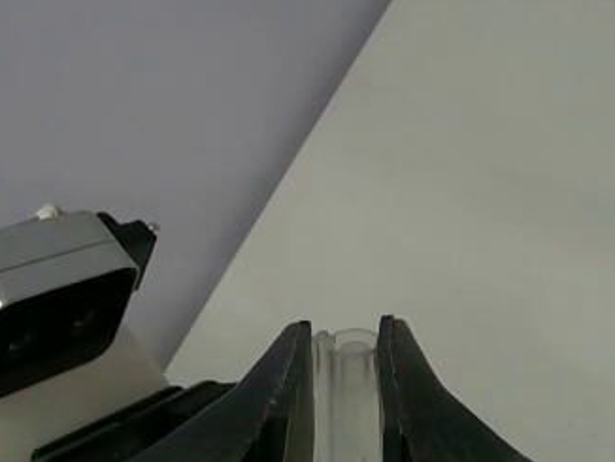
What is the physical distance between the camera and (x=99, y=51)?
65.3cm

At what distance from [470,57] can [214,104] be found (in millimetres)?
248

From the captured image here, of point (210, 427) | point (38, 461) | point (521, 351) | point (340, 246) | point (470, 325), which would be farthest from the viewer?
point (340, 246)

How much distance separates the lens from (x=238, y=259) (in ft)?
2.392

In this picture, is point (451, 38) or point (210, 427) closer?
point (210, 427)

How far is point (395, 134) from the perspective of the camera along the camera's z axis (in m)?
0.617

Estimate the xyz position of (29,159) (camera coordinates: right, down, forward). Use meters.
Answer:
(-0.234, -0.060, 0.654)

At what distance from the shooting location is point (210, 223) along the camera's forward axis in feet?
2.422

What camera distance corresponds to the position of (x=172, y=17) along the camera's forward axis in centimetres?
67.0

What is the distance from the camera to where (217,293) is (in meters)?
0.728

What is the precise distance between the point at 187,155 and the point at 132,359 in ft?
1.650

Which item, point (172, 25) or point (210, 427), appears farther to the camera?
point (172, 25)

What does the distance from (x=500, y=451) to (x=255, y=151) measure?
668 millimetres

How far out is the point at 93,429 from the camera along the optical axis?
0.666 feet

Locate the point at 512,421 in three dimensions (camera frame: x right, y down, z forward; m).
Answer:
(0.111, 0.104, 0.396)

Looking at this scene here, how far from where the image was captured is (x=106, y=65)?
2.158ft

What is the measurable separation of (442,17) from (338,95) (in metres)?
0.132

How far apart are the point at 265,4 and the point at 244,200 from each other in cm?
18.7

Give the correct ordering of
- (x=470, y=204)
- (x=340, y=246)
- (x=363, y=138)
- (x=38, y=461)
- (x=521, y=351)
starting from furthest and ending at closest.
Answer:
(x=363, y=138) → (x=340, y=246) → (x=470, y=204) → (x=521, y=351) → (x=38, y=461)

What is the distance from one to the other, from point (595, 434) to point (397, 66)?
406 mm

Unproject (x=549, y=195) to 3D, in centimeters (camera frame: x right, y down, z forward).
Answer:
(15.0, -2.2, 45.2)

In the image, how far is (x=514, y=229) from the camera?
46.2 centimetres

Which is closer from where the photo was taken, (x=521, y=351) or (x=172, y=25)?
(x=521, y=351)
